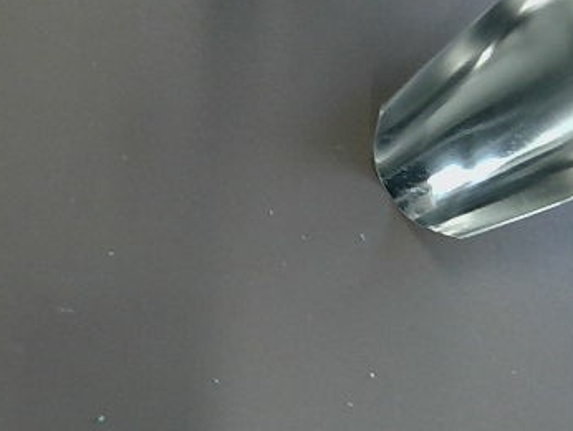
How far does point (x=126, y=188) lie from the point of view of this shot?
[1] 554 mm [2] 351 mm
[2]
Compute the depth of point (x=267, y=322) in camera coordinates.
[1] 519 mm [2] 234 mm [3] 348 mm
[3]
Between point (x=247, y=358) and point (x=214, y=378), what's the distance (mm)? Roughly is fine.
17 mm
At what distance from the camera does point (x=247, y=358) appear?
[1] 201 mm [2] 600 mm [3] 1037 mm [4] 347 mm
[4]
